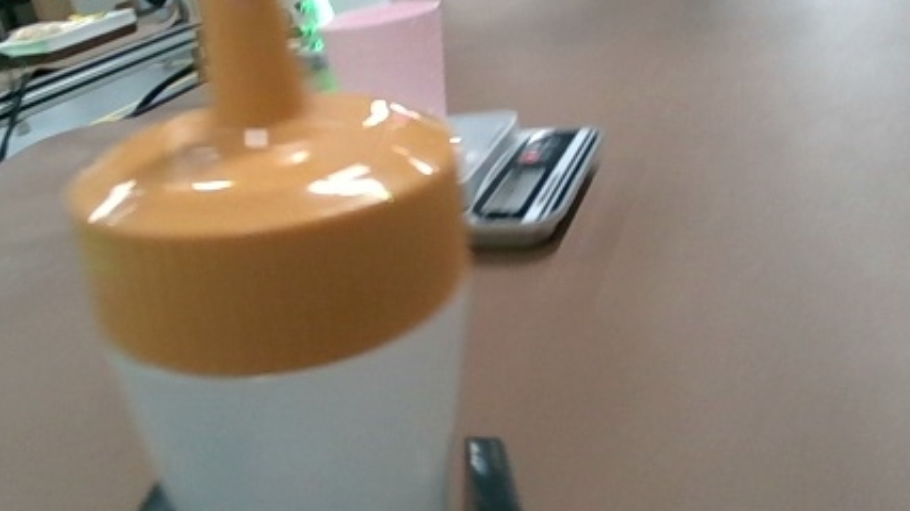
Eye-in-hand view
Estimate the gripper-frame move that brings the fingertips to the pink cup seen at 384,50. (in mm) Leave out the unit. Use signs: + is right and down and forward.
(4, -99, 319)
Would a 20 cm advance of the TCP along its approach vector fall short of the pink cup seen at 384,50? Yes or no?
Yes.
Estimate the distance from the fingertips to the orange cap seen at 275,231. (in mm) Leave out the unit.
93
